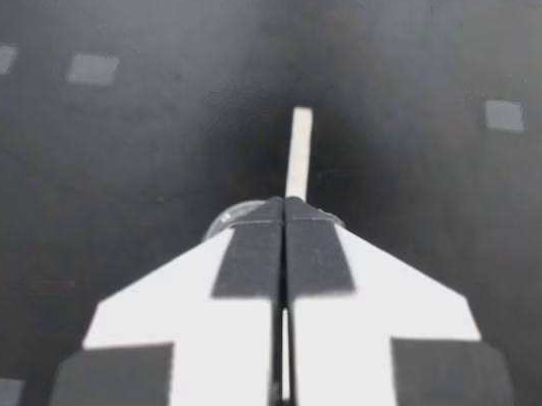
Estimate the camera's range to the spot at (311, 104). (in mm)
approx. 317 mm

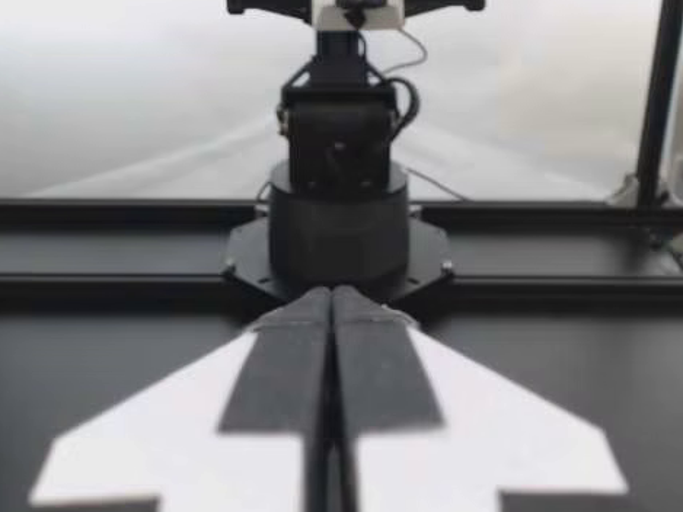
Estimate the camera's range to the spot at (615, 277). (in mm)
approx. 743 mm

